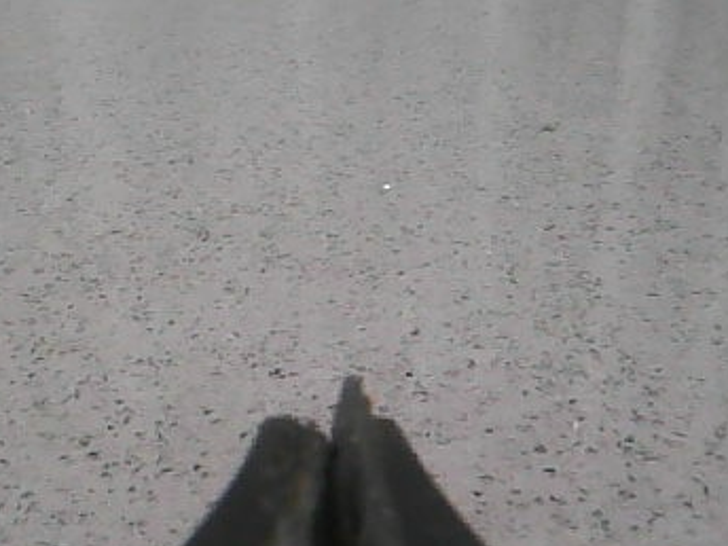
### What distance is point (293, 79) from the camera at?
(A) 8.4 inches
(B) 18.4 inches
B

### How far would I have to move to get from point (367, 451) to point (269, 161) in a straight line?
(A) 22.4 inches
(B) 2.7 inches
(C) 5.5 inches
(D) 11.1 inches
D

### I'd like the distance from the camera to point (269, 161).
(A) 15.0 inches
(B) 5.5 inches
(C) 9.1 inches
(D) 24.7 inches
A

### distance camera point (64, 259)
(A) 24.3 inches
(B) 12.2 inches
B

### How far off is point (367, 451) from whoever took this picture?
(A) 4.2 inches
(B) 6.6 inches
A

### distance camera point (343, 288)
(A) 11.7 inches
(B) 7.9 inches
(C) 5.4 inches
A

